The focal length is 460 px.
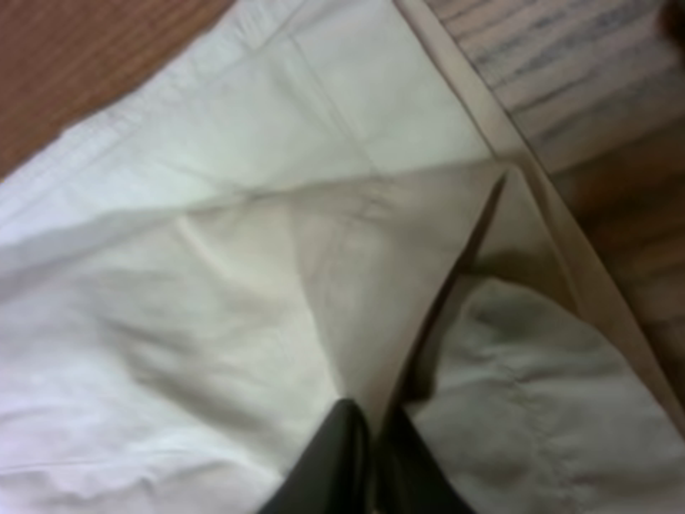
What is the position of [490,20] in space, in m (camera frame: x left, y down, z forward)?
(-0.034, -0.055, 0.105)

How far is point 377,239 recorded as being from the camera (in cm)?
12.7

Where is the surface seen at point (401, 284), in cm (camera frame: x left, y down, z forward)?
(-1.6, 0.7, 12.5)

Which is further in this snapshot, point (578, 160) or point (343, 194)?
point (343, 194)

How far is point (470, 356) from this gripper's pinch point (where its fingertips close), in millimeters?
38

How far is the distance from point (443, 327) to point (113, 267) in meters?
0.122

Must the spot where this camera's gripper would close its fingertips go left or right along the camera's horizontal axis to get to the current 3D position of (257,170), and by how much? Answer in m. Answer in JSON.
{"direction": "left", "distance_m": 0.030}

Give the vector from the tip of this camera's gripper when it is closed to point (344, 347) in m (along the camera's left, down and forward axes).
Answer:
(0.004, -0.008, 0.042)

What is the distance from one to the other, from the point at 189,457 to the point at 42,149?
4.96 inches

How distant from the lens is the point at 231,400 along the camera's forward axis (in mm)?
160

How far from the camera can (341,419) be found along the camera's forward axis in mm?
81

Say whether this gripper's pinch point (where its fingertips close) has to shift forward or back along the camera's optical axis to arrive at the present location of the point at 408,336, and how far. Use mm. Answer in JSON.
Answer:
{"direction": "forward", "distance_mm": 31}

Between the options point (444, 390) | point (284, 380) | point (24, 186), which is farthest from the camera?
point (24, 186)

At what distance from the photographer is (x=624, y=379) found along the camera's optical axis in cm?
10.6

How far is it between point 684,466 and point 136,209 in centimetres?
17.5

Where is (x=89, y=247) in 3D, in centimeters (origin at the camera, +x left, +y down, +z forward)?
(9.3, -0.3, 17.6)

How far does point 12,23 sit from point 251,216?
11.5 cm

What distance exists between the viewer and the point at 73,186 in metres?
0.172

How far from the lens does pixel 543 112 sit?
0.343ft

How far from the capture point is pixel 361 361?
0.134 meters

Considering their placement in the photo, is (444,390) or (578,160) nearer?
(578,160)

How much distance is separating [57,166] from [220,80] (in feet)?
0.259

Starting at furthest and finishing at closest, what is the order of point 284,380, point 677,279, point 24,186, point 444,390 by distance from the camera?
point 24,186
point 284,380
point 444,390
point 677,279

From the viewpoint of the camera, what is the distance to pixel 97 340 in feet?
0.588

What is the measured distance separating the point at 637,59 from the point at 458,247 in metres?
0.056

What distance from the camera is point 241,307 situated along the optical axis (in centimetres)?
15.2

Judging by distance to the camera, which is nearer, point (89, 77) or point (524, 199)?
point (524, 199)
